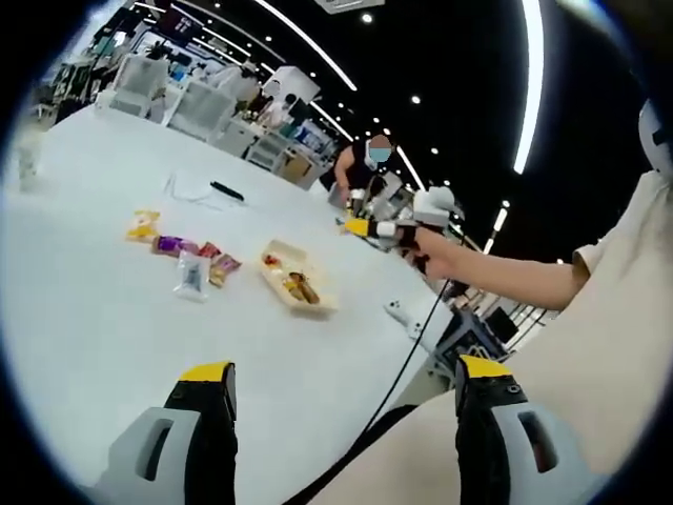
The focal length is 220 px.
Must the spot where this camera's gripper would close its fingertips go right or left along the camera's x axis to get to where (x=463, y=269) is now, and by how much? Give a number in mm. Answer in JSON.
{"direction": "right", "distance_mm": 198}

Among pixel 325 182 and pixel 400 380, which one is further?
pixel 325 182

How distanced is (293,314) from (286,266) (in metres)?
0.137

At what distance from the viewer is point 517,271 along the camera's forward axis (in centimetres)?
26.9

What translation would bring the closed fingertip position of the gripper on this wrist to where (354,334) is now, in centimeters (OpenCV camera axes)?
(3.3, 12.6, 37.3)

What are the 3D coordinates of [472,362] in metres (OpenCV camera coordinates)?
(0.067, 0.054, 0.091)

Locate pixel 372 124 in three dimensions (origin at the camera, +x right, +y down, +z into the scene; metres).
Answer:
(0.770, -3.291, 4.775)

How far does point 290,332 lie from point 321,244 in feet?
1.619

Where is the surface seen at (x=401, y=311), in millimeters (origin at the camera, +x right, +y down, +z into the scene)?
(207, 187, 740)

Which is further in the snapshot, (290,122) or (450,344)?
(290,122)

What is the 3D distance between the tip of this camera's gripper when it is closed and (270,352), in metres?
0.221

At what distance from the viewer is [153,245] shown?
26.2 cm

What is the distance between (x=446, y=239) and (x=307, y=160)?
15.360ft

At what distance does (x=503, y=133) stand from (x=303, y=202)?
10.577ft

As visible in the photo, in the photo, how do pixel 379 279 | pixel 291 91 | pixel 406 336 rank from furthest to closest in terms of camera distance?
pixel 291 91
pixel 379 279
pixel 406 336

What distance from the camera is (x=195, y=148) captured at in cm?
67.7

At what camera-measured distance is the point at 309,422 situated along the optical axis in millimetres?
238

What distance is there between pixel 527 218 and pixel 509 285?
4.584 metres

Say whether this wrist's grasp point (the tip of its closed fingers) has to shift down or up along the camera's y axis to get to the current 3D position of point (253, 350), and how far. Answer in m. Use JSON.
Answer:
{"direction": "down", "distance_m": 0.081}

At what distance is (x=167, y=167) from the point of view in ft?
1.449

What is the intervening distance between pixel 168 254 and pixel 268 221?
1.289ft

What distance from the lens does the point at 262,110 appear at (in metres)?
3.275

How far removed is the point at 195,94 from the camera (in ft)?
3.207

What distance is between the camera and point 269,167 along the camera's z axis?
3.021 m

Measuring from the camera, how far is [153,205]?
31.7cm

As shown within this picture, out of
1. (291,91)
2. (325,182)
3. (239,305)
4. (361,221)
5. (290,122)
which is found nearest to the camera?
(239,305)

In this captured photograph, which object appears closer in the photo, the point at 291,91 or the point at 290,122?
the point at 290,122
